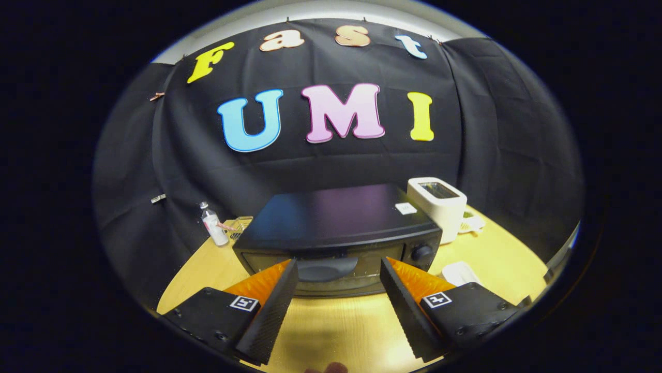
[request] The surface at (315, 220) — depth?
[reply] Approximately 27 cm
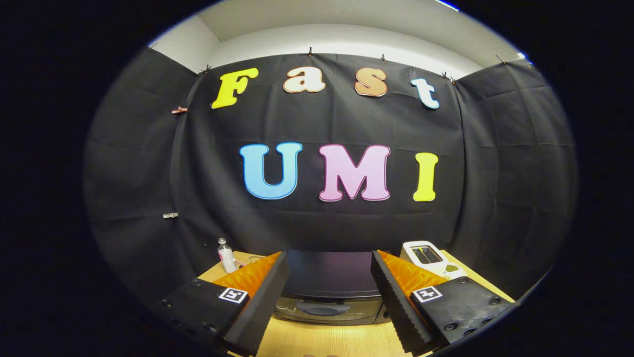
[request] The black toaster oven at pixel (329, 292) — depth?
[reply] Approximately 28 cm
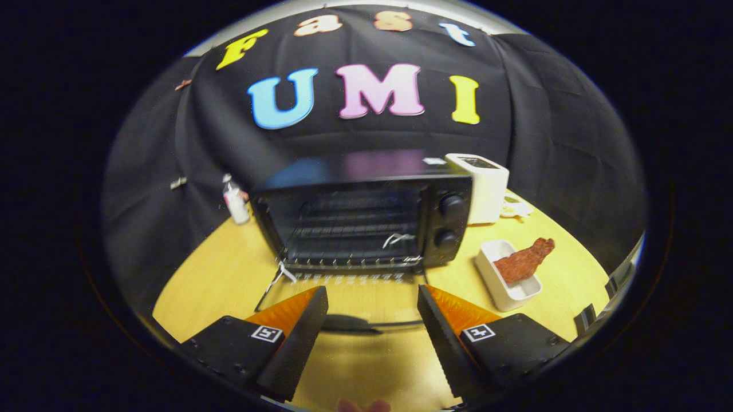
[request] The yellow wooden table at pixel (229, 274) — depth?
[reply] Approximately 32 cm
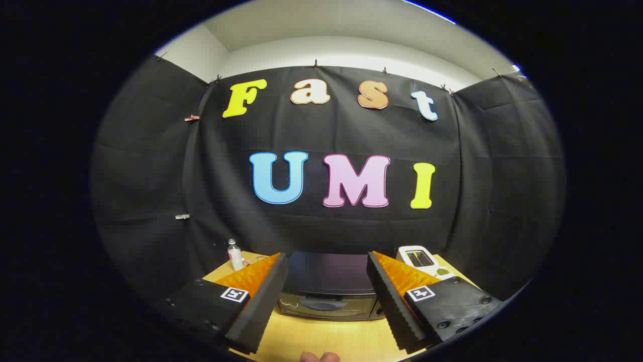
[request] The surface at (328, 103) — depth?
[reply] Approximately 85 cm
